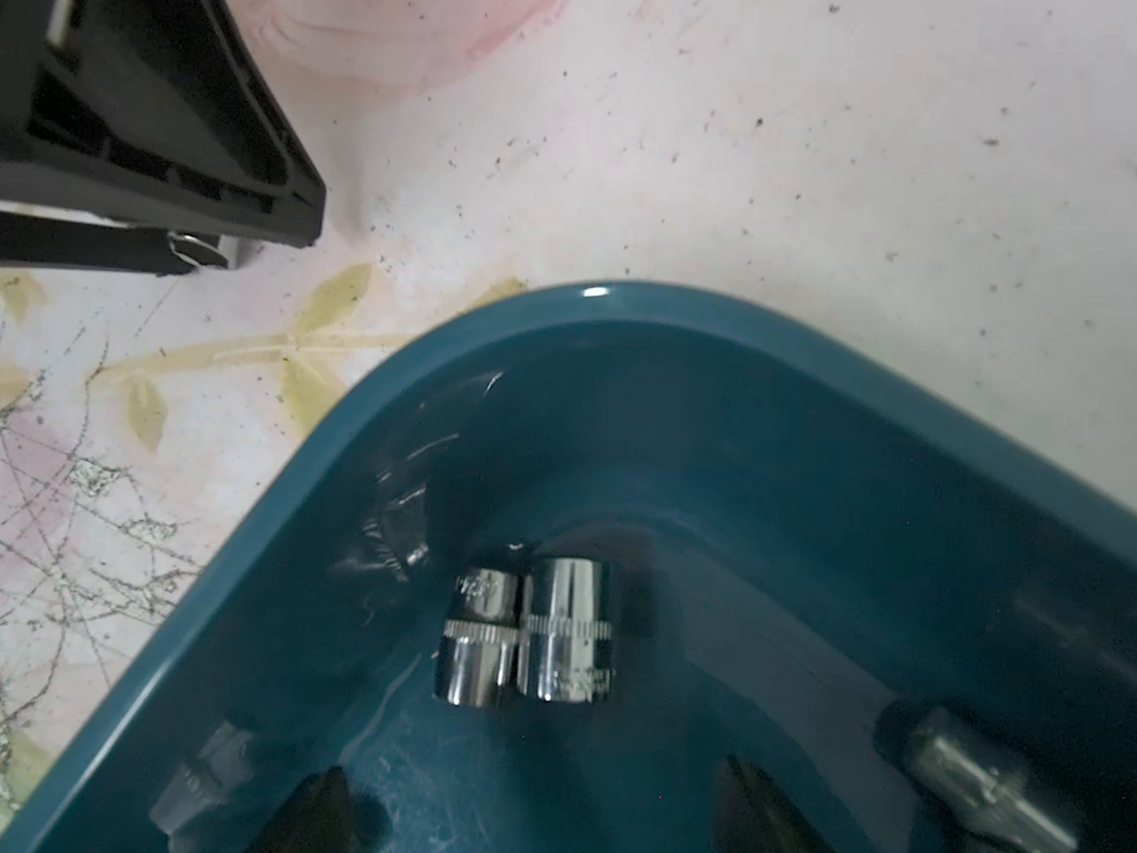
**Looking at the smaller socket near <481, 636>, how wide is it?**
Around 0.015 meters.

**what depth is the smaller socket near <481, 636> at**
Around 0.124 meters.

